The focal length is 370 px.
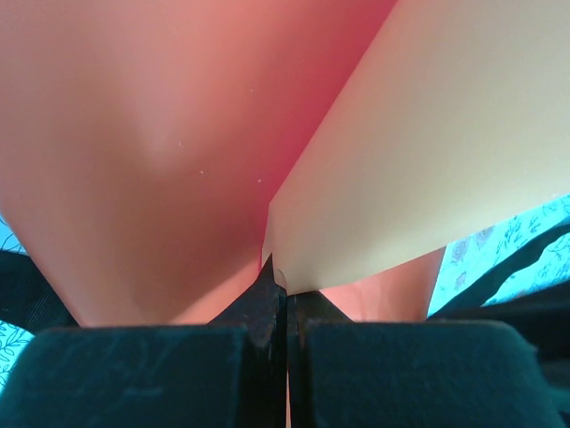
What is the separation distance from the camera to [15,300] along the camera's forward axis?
143mm

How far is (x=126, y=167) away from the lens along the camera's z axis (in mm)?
149

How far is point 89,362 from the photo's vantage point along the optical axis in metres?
0.032

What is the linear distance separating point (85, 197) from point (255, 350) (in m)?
0.131

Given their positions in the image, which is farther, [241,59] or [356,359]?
[241,59]

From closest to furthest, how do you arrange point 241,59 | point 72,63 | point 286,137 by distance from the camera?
point 72,63 → point 241,59 → point 286,137

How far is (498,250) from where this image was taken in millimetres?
384

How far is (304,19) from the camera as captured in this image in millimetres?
164

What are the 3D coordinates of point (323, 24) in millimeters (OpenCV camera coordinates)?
(18, -87, 168)

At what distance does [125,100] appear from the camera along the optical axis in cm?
14.1

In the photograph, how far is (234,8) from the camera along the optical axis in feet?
0.491

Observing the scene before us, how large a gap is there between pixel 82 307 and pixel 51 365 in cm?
14.7

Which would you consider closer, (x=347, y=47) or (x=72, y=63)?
(x=72, y=63)

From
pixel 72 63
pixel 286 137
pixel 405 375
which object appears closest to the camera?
pixel 405 375

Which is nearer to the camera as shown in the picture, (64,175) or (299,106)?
(64,175)

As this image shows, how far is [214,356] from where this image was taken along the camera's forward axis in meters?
0.032

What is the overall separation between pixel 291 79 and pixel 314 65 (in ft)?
0.043

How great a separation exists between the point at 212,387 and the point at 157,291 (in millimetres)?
156

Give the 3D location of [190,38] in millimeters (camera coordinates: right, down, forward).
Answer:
(-38, -70, 145)

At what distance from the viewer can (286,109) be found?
0.572ft

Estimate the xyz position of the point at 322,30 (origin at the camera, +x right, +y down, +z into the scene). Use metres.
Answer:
(0.017, -0.085, 0.169)

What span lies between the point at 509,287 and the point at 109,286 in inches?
17.48

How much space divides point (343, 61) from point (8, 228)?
0.521ft
